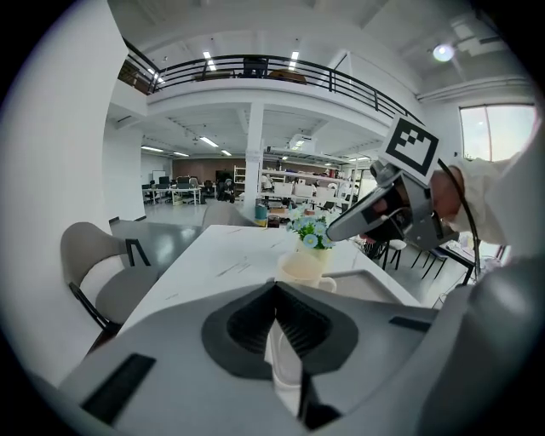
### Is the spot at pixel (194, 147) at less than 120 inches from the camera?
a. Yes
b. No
b

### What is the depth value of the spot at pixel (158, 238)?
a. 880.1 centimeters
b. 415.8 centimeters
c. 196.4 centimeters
c

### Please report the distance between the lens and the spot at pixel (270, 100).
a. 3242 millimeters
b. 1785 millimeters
b

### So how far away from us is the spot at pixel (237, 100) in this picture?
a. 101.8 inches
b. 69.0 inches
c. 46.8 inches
b

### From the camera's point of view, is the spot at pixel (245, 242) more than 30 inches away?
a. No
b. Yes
a

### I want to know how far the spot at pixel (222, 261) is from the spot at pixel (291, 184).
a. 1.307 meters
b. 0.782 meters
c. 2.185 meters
c

